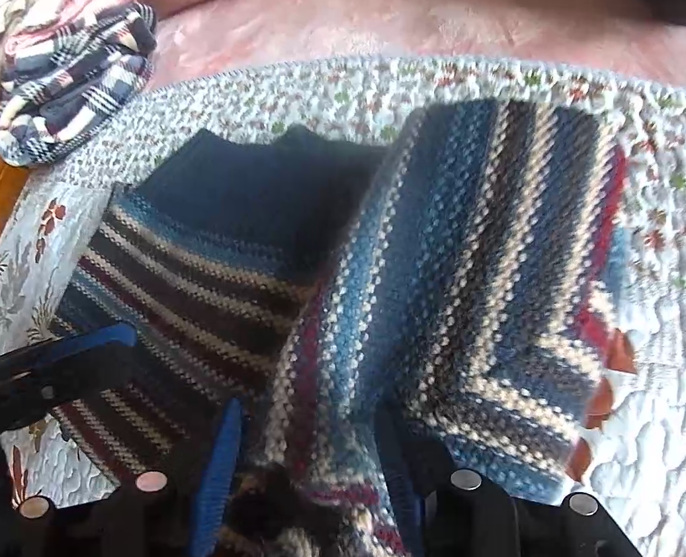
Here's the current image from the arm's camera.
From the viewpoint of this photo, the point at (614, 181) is 0.134 meters away.
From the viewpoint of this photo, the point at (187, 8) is 0.583 meters away.
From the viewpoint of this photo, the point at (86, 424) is 0.239 meters away.
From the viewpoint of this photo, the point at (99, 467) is 0.219 meters away.
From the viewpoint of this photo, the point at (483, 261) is 0.139 meters away.
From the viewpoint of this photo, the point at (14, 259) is 0.495 meters away.
